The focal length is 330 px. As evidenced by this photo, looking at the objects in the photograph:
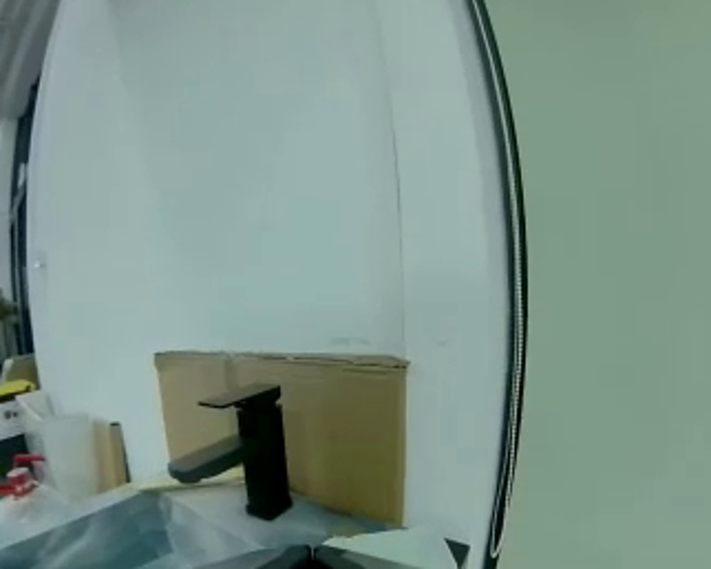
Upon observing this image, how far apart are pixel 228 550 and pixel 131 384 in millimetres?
707

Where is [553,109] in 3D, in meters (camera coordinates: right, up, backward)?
(0.322, 0.300, -0.512)

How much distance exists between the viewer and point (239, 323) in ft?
1.89

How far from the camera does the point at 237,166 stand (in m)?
0.60

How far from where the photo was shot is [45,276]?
4.608ft

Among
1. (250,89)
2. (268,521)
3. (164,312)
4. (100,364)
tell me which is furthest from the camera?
(100,364)

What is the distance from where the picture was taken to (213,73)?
2.173 ft

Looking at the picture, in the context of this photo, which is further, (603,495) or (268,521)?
(603,495)

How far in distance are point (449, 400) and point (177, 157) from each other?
0.75 metres

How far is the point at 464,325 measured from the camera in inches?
14.05

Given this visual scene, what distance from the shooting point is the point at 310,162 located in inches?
20.41

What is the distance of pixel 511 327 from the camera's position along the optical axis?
478 millimetres

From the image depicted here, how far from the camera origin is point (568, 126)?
50.0cm

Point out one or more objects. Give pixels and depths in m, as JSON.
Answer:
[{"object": "faucet", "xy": [252, 451], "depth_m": 0.351}, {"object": "sink", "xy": [62, 556], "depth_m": 0.250}]

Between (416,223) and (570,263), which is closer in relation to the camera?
(416,223)

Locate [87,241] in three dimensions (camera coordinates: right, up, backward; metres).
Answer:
(-0.964, 0.212, -1.019)

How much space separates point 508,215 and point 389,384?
320 millimetres

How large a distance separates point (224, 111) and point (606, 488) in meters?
0.95
